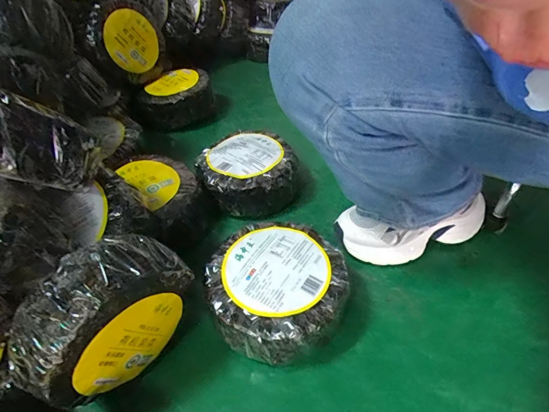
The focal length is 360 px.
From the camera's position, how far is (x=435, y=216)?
0.581 metres

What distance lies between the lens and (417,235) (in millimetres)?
609

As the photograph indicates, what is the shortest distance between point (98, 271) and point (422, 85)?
0.368m

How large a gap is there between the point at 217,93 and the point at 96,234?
2.135 ft

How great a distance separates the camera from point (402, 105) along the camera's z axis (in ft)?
1.048

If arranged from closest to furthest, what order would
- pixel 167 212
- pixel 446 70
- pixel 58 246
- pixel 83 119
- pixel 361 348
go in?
pixel 446 70, pixel 58 246, pixel 361 348, pixel 167 212, pixel 83 119

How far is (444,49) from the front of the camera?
0.311 metres

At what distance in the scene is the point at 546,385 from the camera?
0.474 m

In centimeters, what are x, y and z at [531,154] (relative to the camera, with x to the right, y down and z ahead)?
(27.3, -5.4, 37.9)

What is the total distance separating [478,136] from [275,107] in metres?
0.726

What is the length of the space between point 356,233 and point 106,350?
40.2 centimetres

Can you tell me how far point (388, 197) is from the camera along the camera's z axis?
0.556m

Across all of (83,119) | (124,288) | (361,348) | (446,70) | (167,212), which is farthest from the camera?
(83,119)

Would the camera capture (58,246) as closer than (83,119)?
Yes

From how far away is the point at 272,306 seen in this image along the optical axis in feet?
1.522

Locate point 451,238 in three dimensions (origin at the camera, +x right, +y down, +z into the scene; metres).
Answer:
(0.312, 0.057, 0.628)

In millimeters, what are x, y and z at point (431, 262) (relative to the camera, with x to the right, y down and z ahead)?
(274, 99, 623)

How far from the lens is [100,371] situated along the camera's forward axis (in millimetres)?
402

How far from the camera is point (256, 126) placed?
3.165ft

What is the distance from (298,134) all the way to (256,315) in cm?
59.7

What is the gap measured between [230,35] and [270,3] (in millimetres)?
189

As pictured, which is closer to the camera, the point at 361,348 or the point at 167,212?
the point at 361,348

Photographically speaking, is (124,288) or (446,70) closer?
(446,70)
